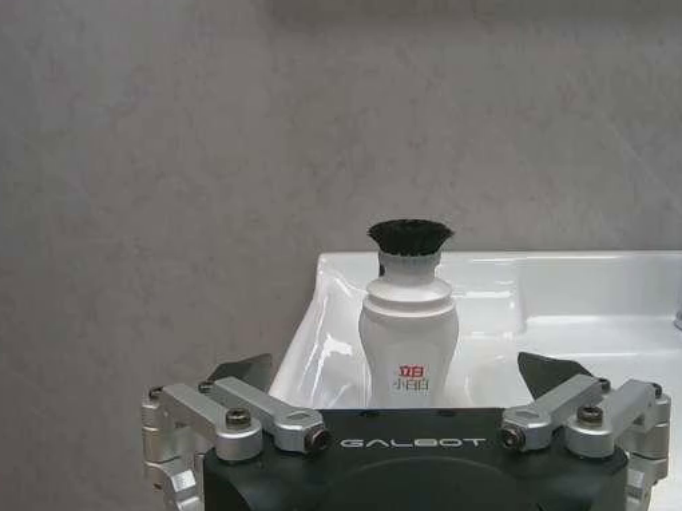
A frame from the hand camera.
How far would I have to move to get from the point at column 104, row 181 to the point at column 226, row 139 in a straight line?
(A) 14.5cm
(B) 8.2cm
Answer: A
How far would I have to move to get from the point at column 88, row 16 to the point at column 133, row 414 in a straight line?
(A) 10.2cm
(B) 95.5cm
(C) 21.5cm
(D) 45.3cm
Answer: D
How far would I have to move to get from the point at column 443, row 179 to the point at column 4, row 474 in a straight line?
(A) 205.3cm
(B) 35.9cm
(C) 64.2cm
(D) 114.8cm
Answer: C
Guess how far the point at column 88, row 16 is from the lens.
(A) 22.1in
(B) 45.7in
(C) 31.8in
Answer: A
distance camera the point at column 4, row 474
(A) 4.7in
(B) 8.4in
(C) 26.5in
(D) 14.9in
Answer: C
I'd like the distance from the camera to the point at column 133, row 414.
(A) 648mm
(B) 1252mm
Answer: A
